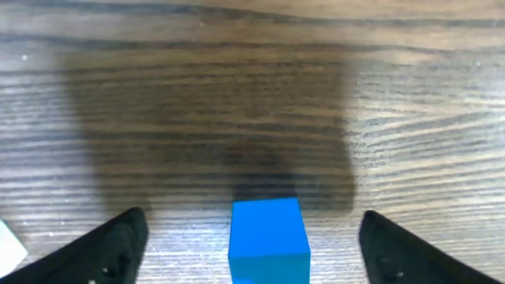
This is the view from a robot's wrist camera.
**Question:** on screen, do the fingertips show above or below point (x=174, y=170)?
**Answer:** Below.

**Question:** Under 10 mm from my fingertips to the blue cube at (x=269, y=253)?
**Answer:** No.

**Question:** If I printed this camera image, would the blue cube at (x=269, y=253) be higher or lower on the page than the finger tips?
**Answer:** Lower.

